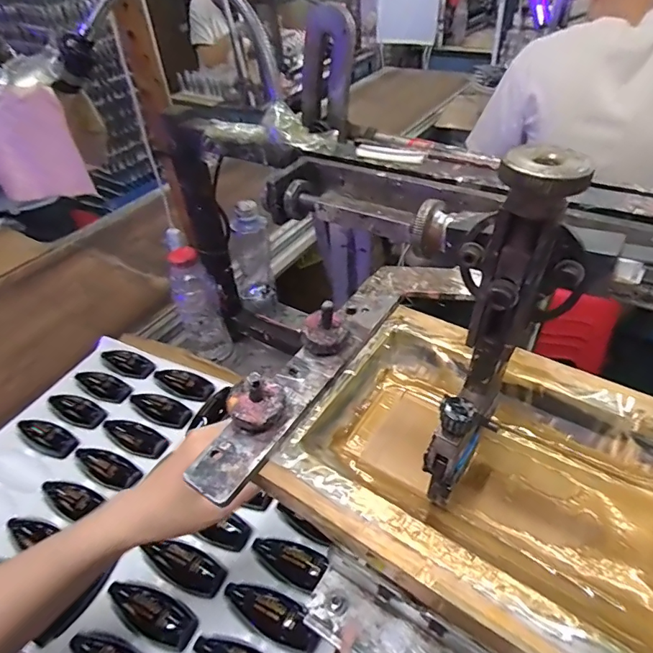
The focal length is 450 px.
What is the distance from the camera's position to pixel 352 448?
277 mm

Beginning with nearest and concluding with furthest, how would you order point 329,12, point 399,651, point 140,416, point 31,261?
1. point 399,651
2. point 329,12
3. point 140,416
4. point 31,261

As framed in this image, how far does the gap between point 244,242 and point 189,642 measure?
50.9 centimetres

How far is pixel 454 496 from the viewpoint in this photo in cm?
24.9

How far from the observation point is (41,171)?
566mm

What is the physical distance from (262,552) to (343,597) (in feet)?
0.61

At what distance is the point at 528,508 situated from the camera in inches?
9.56

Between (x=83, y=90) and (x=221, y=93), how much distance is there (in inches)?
71.56

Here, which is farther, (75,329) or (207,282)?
(75,329)

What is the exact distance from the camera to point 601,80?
0.88m

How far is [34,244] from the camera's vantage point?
121.4cm

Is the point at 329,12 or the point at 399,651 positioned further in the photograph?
the point at 329,12

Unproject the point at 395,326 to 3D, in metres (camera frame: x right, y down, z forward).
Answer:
(0.049, 0.000, 0.321)

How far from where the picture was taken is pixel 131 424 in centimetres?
65.9

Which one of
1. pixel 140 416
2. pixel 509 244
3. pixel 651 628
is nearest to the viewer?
pixel 509 244

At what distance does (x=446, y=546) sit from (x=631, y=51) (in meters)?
1.03

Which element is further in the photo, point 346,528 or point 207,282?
point 207,282

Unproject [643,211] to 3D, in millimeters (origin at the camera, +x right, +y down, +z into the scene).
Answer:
(229, -83, 327)

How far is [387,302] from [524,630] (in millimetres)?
207

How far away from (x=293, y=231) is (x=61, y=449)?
0.71 metres

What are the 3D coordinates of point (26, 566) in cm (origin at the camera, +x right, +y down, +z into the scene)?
(-22.4, 17.9, 33.8)

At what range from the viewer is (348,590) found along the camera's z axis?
345 mm

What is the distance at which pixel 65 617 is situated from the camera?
1.541ft
